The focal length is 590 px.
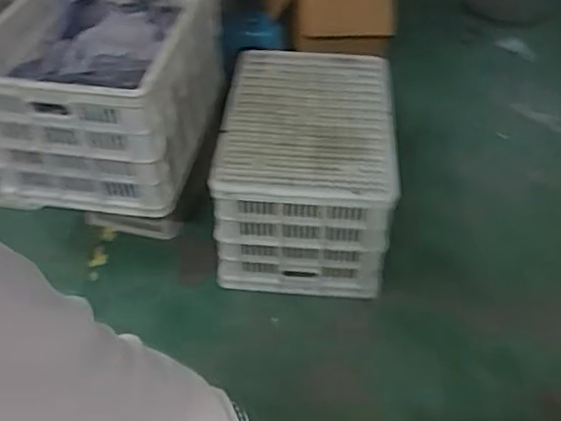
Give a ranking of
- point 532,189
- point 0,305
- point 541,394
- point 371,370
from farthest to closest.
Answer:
point 532,189
point 371,370
point 541,394
point 0,305

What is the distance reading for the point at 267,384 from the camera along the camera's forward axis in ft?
5.46

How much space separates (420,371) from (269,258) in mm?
507

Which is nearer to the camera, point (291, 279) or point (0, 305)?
point (0, 305)

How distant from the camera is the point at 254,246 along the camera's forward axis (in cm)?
160.2

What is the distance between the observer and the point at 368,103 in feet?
5.58

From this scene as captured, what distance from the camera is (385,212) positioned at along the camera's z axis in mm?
1475

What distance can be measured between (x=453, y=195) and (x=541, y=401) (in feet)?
2.86

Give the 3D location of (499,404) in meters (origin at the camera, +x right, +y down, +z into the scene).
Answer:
(0.538, 0.474, 1.455)

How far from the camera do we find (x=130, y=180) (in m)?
1.49

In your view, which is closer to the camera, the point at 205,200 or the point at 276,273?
the point at 276,273

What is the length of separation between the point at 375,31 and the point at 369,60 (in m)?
0.72

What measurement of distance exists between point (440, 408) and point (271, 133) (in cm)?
83.6

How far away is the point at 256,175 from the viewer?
150.9 centimetres

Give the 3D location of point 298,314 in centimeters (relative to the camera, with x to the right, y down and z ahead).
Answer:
(5.4, 29.7, 171.8)

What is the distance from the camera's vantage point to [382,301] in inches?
68.73

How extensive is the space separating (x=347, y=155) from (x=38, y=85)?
2.533ft

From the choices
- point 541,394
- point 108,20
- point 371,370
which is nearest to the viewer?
point 541,394

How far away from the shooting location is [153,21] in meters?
1.83

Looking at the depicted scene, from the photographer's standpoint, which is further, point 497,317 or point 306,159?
point 497,317

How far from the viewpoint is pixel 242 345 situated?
67.71 inches

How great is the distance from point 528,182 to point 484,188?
0.18 meters

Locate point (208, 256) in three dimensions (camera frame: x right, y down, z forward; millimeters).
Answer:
(-211, 136, 1767)
